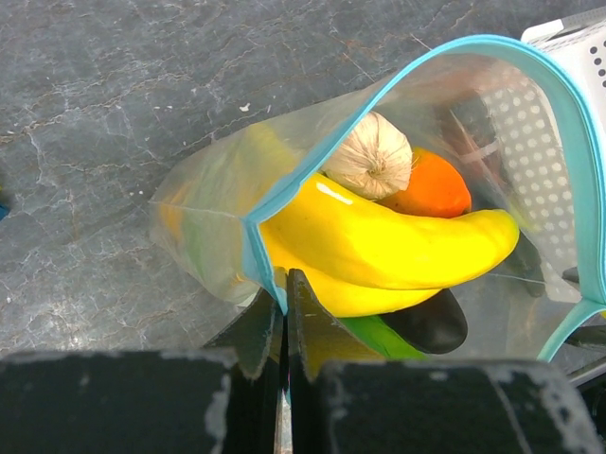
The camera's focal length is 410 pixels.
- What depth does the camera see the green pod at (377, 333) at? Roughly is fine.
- 21 centimetres.
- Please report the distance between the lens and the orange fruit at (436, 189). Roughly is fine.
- 20 centimetres.
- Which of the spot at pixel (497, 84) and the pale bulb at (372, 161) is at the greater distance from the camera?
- The pale bulb at (372, 161).
